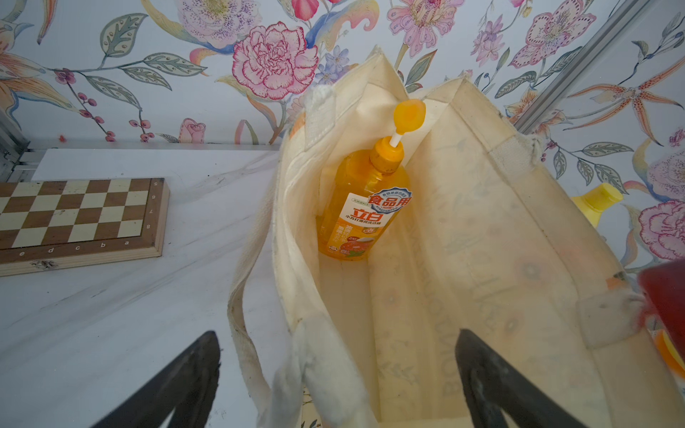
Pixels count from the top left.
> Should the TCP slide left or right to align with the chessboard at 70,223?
left
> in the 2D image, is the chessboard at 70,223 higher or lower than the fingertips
higher
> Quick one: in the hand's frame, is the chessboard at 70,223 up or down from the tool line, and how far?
7.4 centimeters down
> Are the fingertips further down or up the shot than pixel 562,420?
up
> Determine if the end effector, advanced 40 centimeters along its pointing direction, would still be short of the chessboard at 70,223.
no
